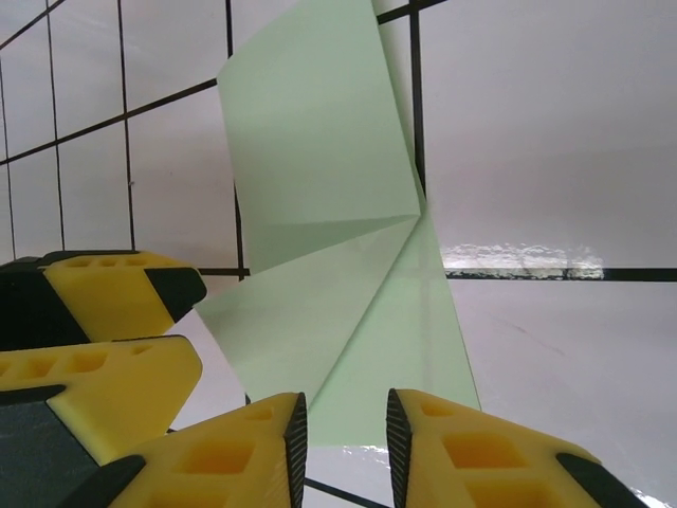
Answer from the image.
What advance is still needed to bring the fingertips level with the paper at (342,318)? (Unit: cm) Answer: About 8.3 cm along the axis.
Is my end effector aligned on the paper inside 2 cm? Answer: Nope
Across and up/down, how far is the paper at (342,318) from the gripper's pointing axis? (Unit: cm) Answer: The gripper should go 0.1 cm left and 3.2 cm down.
